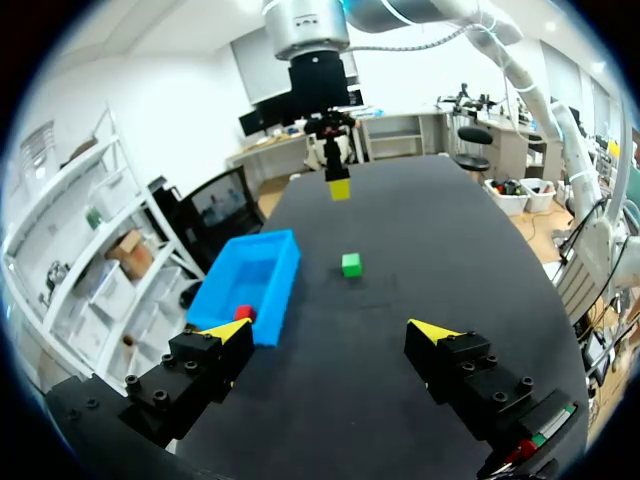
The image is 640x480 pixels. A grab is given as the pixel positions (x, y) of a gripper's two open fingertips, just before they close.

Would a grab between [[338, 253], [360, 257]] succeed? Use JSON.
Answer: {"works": false, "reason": "misses"}

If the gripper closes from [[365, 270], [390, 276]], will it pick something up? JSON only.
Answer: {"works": false, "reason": "misses"}

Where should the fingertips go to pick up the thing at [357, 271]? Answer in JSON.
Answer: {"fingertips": [[339, 270], [366, 266]]}

